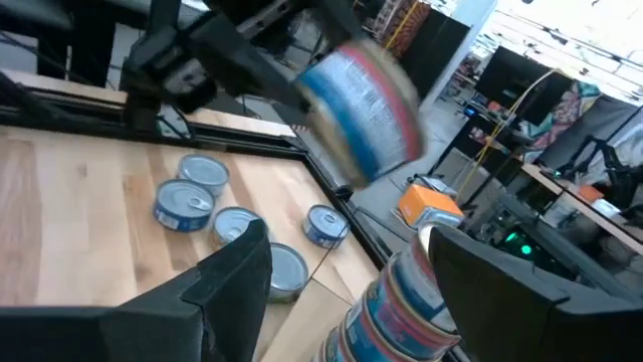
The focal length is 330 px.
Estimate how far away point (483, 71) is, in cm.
301.4
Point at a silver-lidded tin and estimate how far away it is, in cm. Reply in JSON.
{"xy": [288, 280], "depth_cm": 45.6}
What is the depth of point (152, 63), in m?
0.19
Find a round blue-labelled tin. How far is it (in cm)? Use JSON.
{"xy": [409, 332], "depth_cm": 26.2}
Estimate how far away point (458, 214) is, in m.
2.79
